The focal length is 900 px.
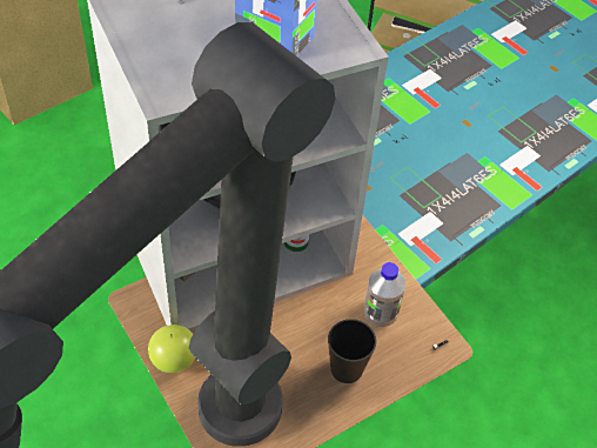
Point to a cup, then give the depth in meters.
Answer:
[350, 346], 1.586 meters

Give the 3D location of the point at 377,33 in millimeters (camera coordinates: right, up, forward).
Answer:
(249, 599, 2808)

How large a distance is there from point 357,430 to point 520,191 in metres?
0.891

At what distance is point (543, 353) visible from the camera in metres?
2.597

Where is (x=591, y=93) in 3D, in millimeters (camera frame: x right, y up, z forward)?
(689, 307, 2070)

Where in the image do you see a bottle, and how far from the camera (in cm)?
(384, 295), 157.3 cm

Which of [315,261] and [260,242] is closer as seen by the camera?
[260,242]

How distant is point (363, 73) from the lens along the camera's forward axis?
1350mm

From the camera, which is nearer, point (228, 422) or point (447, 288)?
point (228, 422)

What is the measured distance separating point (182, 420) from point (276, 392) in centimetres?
16.3

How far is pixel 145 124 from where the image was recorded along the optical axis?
1202mm

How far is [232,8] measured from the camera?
1.333 metres

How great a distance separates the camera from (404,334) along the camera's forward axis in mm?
1640

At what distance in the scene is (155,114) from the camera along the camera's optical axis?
119.1 cm

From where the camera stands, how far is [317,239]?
1748 mm

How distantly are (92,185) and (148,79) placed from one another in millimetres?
1739

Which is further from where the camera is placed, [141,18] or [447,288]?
[447,288]

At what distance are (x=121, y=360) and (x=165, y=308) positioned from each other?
1.004 metres

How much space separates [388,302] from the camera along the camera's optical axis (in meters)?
1.584
